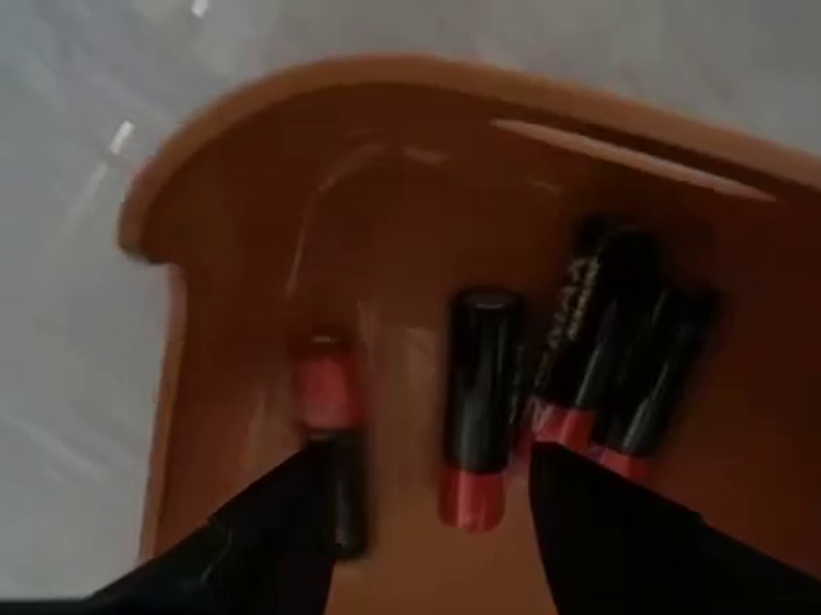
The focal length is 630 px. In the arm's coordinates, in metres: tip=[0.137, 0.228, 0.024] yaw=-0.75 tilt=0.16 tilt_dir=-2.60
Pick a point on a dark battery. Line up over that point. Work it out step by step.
Dark battery: pixel (486, 309)
Spot straight below the gripper: (434, 380)
Gap right in the picture ≈ 0.009 m
Gap up in the picture ≈ 0.018 m
Picture right, in the arm's axes = (cos(yaw), sin(yaw)) = (cos(-0.75), sin(-0.75)) = (0.732, -0.682)
Picture up, in the arm's axes = (-sin(yaw), cos(yaw)) = (0.682, 0.732)
Move = gap right * picture right + gap up * picture up = 0.009 * (0.732, -0.682) + 0.018 * (0.682, 0.732) = (0.019, 0.007) m
Goal = tip + move = (0.137, 0.228) + (0.019, 0.007) = (0.156, 0.235) m
Length of the move = sqrt(0.019^2 + 0.007^2) = 0.02025 m
Lined up before moving (within 0.02 m)? 0.02025 >= 0.02, so no
